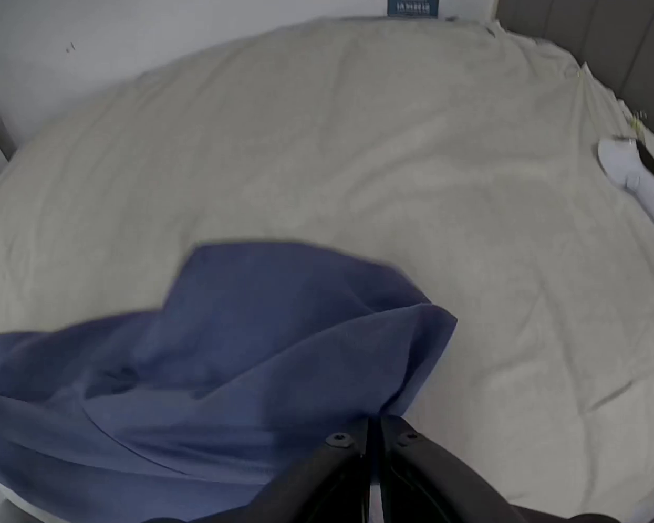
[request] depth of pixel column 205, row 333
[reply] 0.20 m
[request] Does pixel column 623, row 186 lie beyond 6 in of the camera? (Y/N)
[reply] Y
